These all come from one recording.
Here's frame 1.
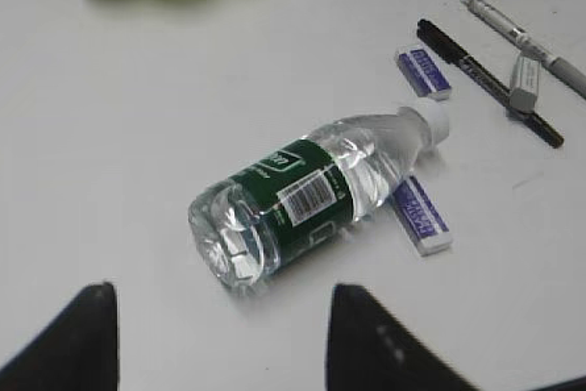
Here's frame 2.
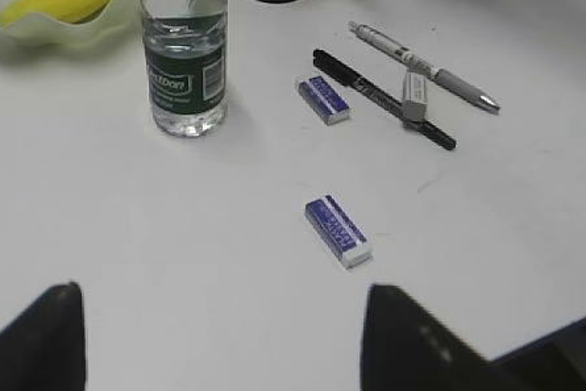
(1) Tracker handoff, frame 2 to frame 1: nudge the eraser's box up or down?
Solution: Up.
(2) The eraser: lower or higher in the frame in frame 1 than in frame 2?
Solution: Higher.
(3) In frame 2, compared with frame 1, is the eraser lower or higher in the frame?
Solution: Lower.
